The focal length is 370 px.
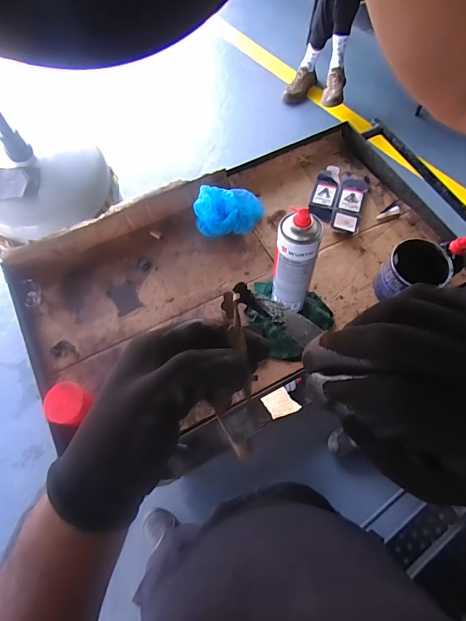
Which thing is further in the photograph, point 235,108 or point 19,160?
point 235,108

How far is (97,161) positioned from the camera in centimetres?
103.9

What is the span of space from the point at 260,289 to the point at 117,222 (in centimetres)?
32.7

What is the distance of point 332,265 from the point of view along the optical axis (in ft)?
2.439

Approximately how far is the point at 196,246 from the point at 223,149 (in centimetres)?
150.8

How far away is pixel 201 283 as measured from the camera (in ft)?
2.427

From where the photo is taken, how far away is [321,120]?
209.1 cm

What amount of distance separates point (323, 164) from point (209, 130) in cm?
150.4

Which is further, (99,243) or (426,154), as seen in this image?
(426,154)

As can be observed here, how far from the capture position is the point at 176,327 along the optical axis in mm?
251

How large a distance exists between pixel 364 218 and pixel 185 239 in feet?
1.252

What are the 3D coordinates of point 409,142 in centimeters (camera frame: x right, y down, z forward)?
(100.0, -94.7, 210.6)

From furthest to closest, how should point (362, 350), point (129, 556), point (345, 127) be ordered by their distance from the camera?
point (129, 556), point (345, 127), point (362, 350)

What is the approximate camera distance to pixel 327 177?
0.835m

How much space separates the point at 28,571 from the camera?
0.717ft

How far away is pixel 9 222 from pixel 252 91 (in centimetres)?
176.2

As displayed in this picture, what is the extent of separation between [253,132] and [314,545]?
2.154 m

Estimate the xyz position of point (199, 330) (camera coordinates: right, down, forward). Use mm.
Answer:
(-23, 14, 252)

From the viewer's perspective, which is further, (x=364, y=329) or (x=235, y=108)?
(x=235, y=108)

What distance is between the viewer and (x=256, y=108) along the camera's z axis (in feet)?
7.122

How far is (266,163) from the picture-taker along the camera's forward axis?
2.749ft

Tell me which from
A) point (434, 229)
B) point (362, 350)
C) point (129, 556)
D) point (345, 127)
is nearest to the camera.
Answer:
point (362, 350)

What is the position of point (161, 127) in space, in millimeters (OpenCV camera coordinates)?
(-403, -1027, 2087)
